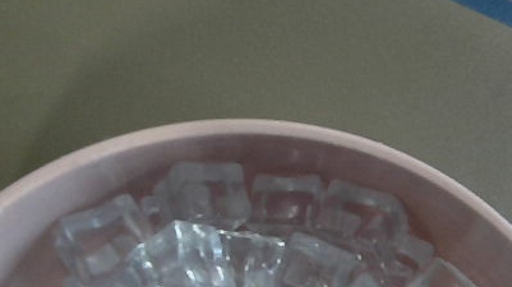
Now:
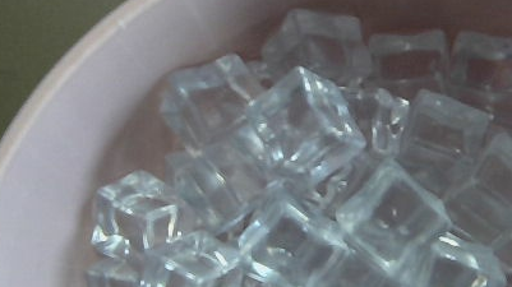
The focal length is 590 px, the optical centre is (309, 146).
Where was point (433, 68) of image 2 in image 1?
[310, 208]
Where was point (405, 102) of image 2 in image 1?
[280, 244]
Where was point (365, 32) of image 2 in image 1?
[249, 175]
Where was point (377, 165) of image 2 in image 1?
out of view
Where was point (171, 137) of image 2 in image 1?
[66, 266]
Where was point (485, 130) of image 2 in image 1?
[352, 269]
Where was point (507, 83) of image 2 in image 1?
[372, 228]
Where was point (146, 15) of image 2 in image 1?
[24, 198]
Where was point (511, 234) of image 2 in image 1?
out of view
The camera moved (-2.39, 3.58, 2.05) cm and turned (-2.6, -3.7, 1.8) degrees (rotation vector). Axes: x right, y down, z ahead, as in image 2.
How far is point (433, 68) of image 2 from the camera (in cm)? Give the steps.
In image 1: (310, 208)
Lens distortion: small
With the camera's turn undone = (310, 208) rotated by (2.6, 3.7, -1.8) degrees = (350, 180)
Parallax in y = 180 − 68 = 112 px
Pixels from centre = 180 − 146 = 34 px
Depth = (focal length × move down − pixels from centre × move ahead) ÷ parallax = (590 × 3.58 − 34 × 2.05) ÷ 112 = (2112.2 − 69.7) ÷ 112 = 2042.5 ÷ 112 = 18.2 cm
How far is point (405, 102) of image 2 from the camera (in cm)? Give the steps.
In image 1: (280, 244)
Lens distortion: small
With the camera's turn undone = (280, 244) rotated by (2.6, 3.7, -1.8) degrees = (321, 217)
Parallax in y = 217 − 102 = 115 px
Pixels from centre = 217 − 146 = 71 px
Depth = (focal length × move down − pixels from centre × move ahead) ÷ parallax = (590 × 3.58 − 71 × 2.05) ÷ 115 = (2112.2 − 145.55) ÷ 115 = 1966.65 ÷ 115 = 17.1 cm
